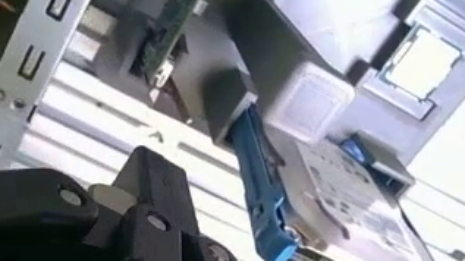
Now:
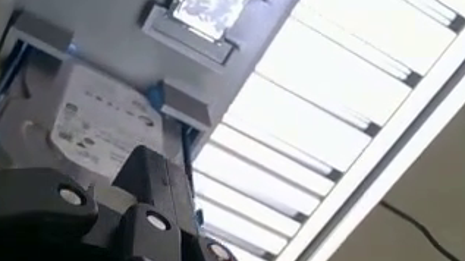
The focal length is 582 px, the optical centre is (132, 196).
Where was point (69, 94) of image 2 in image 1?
[304, 156]
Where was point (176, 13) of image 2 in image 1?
[388, 75]
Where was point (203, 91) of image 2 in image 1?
[396, 144]
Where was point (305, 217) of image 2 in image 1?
[464, 256]
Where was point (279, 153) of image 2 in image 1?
[451, 198]
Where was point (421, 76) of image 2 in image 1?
out of view
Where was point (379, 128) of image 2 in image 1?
out of view
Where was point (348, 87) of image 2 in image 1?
out of view
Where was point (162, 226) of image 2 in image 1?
on the gripper
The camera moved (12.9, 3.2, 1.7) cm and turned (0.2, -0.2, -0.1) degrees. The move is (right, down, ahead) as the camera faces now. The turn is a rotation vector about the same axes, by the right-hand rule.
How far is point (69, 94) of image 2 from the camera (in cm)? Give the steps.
Match in image 1: (304, 156)
Lens distortion: small
Without the rotation = (304, 156) rotated by (-0.2, 0.2, 0.1) degrees = (306, 158)
Parallax in x = 306 - 69 = 237 px
Pixels from centre = 306 - 132 = 174 px
Depth = (focal length * move right - pixels from centre * move ahead) / parallax = (582 * 12.9 - 174 * 1.7) / 237 = (7507.8 - 295.8) / 237 = 7212 / 237 = 30.4 cm
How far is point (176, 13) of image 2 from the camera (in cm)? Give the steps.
Match in image 1: (388, 75)
Lens distortion: small
Without the rotation = (388, 75) rotated by (-0.2, 0.2, 0.1) degrees = (390, 77)
Parallax in x = 390 - 176 = 214 px
Pixels from centre = 390 - 132 = 258 px
Depth = (focal length * move right - pixels from centre * move ahead) / parallax = (582 * 12.9 - 258 * 1.7) / 214 = (7507.8 - 438.6) / 214 = 7069.2 / 214 = 33.0 cm
